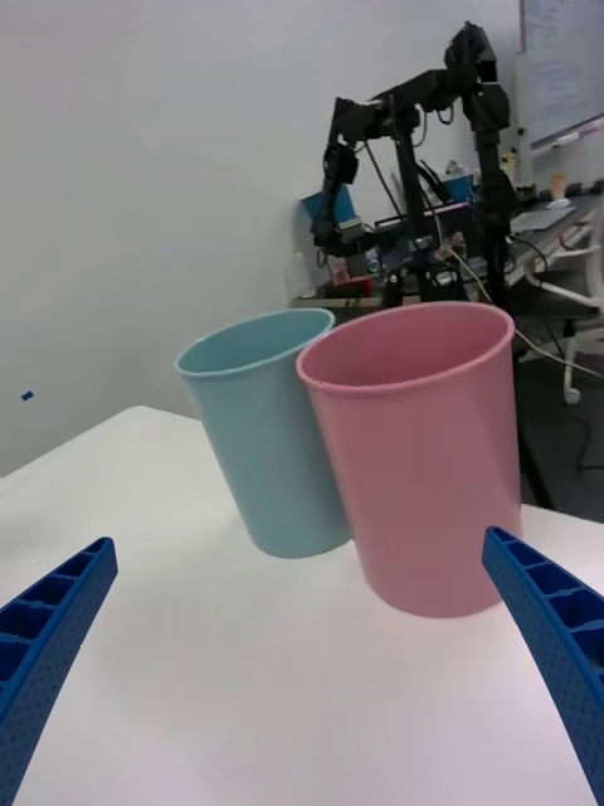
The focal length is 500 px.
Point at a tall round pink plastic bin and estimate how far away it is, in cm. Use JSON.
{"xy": [420, 432], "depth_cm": 32.5}
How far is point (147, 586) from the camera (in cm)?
54.1
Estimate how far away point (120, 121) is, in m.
1.478
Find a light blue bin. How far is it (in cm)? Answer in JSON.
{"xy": [264, 435], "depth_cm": 44.8}
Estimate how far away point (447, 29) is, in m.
2.506
